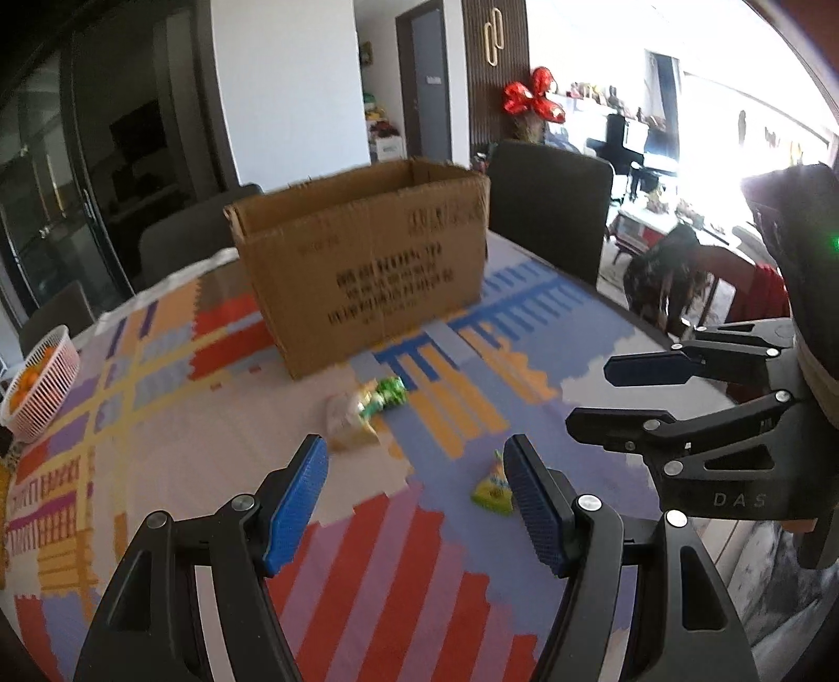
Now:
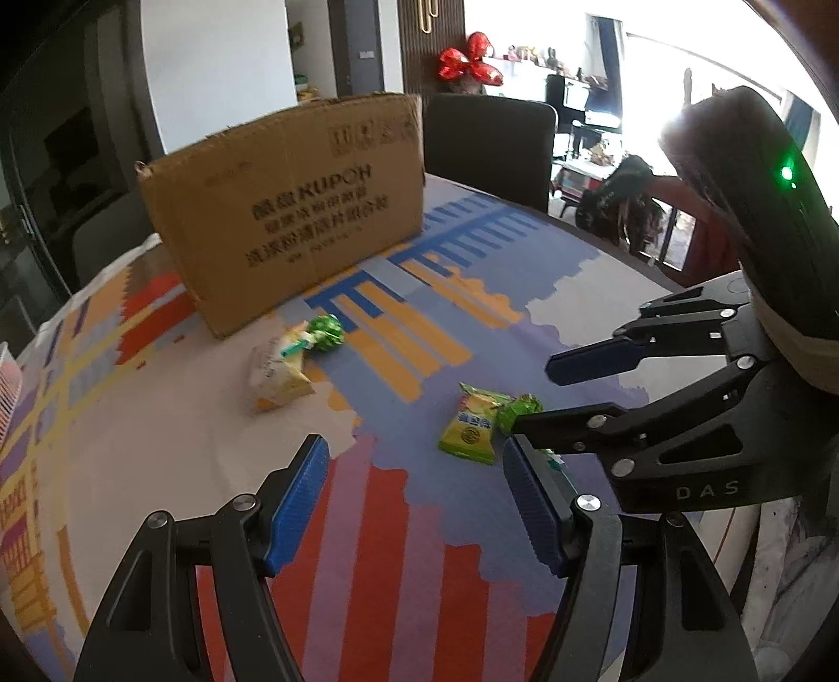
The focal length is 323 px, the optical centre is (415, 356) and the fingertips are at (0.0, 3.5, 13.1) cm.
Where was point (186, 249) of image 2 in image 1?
[276, 306]
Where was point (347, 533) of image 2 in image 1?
[390, 558]
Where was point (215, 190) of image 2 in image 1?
[305, 258]
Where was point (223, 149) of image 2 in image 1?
[315, 224]
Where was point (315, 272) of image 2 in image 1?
[384, 330]
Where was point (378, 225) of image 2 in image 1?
[442, 294]
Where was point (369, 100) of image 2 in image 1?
[444, 184]
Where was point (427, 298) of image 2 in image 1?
[478, 368]
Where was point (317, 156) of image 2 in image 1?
[395, 235]
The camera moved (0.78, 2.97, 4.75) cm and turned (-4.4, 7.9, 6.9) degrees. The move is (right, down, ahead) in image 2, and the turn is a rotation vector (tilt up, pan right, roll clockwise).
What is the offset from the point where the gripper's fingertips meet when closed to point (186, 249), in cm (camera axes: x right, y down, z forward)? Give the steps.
Match in image 1: (276, 306)
Lens distortion: too large to triangulate
Estimated depth ≈ 16.8 cm
Right of the camera ≈ -15.4 cm
Down from the camera ≈ -7.2 cm
Offset = (right, down, depth) − fingertips = (-15.4, -7.2, 16.8) − (0.0, 3.5, 13.1) = (-15.4, -10.7, 3.7) cm
Between the fingers? no
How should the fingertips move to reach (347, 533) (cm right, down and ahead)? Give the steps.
Match in image 1: (390, 558)
Lens distortion: too large to triangulate
Estimated depth ≈ 14.1 cm
Right of the camera ≈ -3.4 cm
Down from the camera ≈ 8.8 cm
Offset = (right, down, depth) − fingertips = (-3.4, 8.8, 14.1) − (0.0, 3.5, 13.1) = (-3.4, 5.3, 1.0) cm
Between the fingers? no
